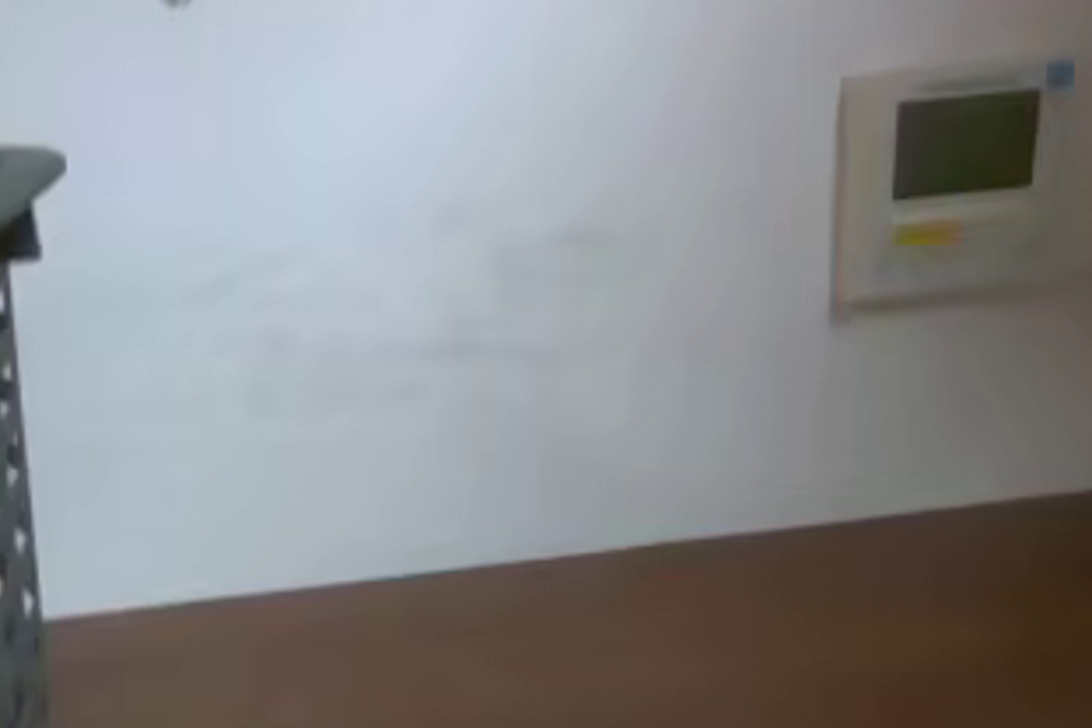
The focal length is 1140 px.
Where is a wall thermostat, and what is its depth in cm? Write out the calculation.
Pixel: (971, 176)
Edges: (955, 68), (955, 292)
Apparent size = 292 - 68 = 224 px
Physical size ≈ 12.3 cm
Depth = focal length * physical size / apparent size = 1140 * 12.3 / 224 = 62.6 cm
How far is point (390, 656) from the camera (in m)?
0.588
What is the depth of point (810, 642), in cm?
57.4
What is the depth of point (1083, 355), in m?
0.675
